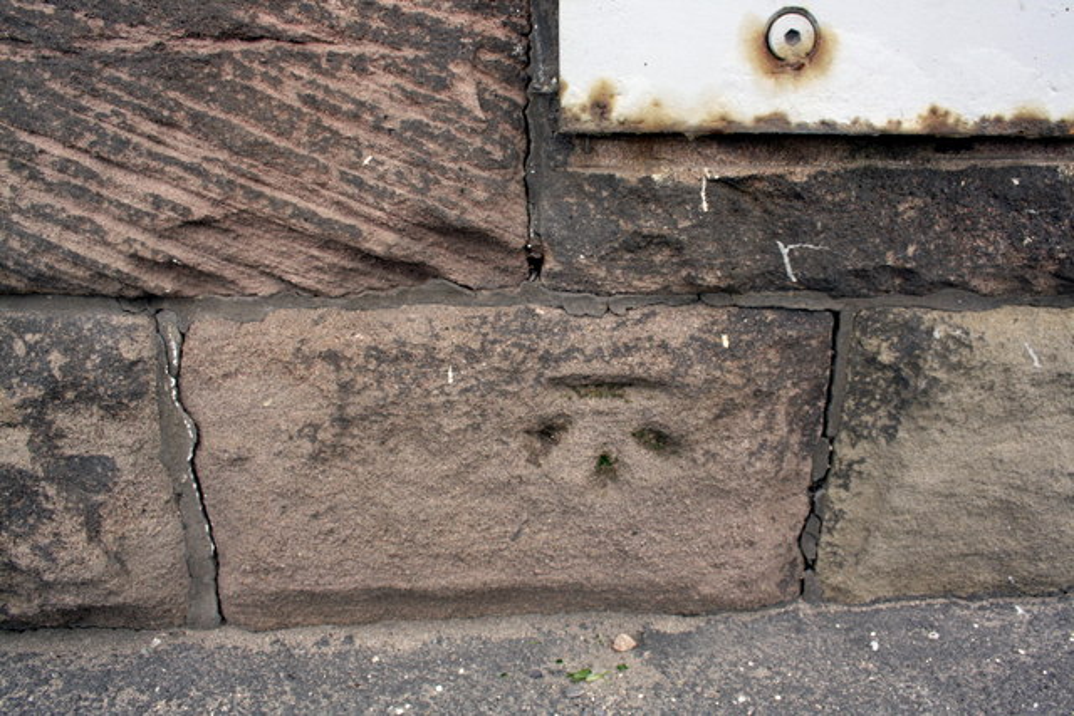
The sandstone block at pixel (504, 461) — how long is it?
0.53 metres.
